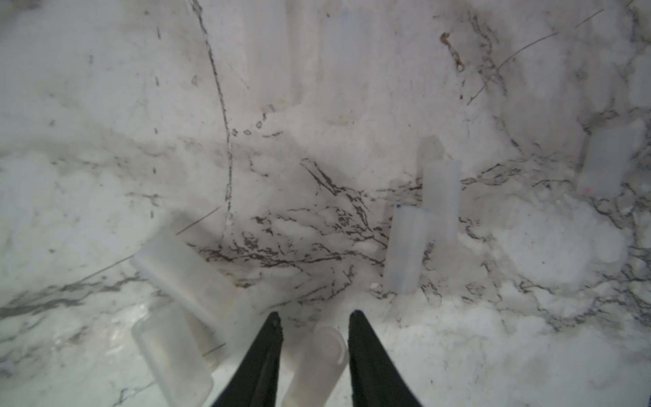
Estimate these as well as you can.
Operator: Let me know the depth of pixel (329, 217). I need it in mm. No need to be exact. Return JSON.
Robot: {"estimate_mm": 102}
Operator: Tell me how far it is between pixel (329, 217) and pixel (426, 97). I need it in mm. No need to be exact. Return JSON.
Robot: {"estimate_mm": 70}
Operator: Pixel (497, 147) — depth? I need it in mm. No need to be exact. Return JSON.
Robot: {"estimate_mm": 120}
Operator: Please report the distance between the lens and pixel (241, 220). I need it in mm. No need to be exact. Return JSON.
Robot: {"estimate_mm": 93}
Operator: 200 millimeters: is pixel (181, 326) farther than that from the camera? Return JSON.
Robot: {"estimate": false}
